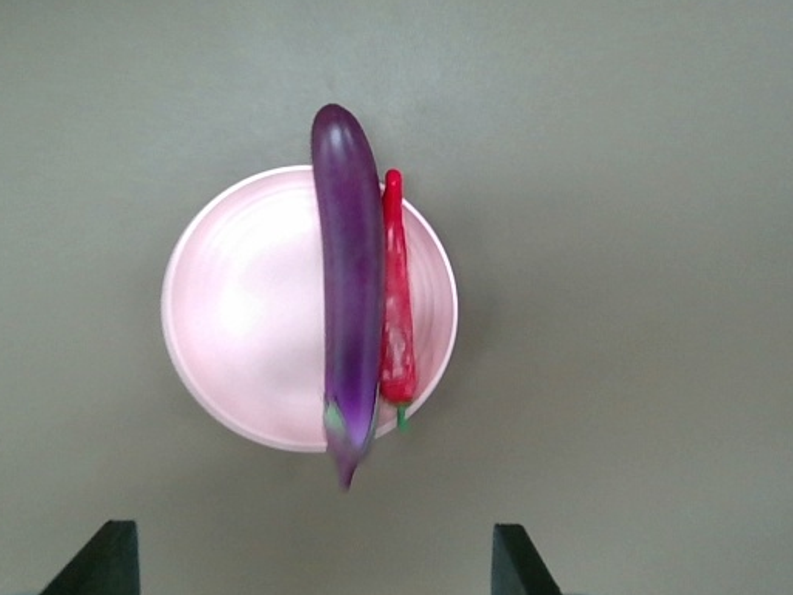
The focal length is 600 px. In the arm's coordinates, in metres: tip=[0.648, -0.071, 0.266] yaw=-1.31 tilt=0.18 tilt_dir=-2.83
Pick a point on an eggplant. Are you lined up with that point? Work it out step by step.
Eggplant: pixel (351, 280)
Spot straight below the gripper: (335, 318)
Gap right in the image ≈ 0.010 m
Gap up in the image ≈ 0.024 m
Image right, in the arm's axes = (cos(yaw), sin(yaw)) = (cos(-1.31), sin(-1.31)) = (0.258, -0.966)
Image up, in the arm's axes = (-sin(yaw), cos(yaw)) = (0.966, 0.258)
Move = gap right × image right + gap up × image up = 0.010 × (0.258, -0.966) + 0.024 × (0.966, 0.258) = (0.026, -0.003) m
Target = tip + move = (0.648, -0.071) + (0.026, -0.003) = (0.674, -0.074) m
Length of the move = √(0.026² + (-0.003)²) = 0.026 m
Lined up (within 0.02 m)? 0.026 ≥ 0.02, so no
